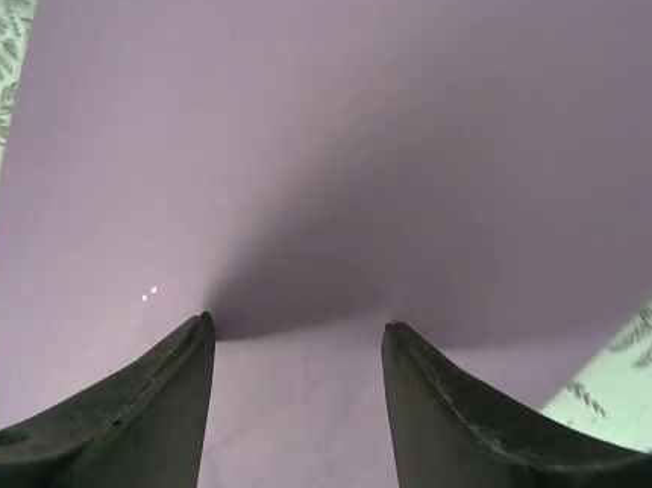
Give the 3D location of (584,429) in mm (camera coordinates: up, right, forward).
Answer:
(-59, 82, 190)

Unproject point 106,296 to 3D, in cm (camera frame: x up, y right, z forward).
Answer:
(-1.6, -6.5, 17.4)

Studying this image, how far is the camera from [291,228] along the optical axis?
16.0 centimetres

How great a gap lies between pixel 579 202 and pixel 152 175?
115 millimetres

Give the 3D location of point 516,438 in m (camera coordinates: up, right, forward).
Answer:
(-0.025, 0.024, 0.076)

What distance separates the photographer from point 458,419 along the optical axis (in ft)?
0.277

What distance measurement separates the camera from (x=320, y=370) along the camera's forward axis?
0.167m

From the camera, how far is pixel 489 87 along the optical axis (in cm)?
15.2

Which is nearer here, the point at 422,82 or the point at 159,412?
the point at 159,412

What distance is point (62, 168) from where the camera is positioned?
172 mm

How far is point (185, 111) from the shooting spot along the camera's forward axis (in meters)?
0.163

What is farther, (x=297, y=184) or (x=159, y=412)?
(x=297, y=184)

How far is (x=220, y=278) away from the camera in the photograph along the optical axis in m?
0.167

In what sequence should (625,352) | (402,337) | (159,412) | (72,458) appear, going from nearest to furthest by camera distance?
(72,458)
(159,412)
(402,337)
(625,352)

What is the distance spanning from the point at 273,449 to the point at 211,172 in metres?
0.085

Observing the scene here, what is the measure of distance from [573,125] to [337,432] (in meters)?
0.106

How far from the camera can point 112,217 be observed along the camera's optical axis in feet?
0.561

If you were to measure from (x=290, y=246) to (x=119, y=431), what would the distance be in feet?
0.291

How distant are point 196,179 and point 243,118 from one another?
21mm

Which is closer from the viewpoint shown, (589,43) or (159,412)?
(159,412)

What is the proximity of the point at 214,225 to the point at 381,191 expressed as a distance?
4.7cm

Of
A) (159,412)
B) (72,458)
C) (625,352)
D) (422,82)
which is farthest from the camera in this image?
(625,352)

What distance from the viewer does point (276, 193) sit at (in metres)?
0.159
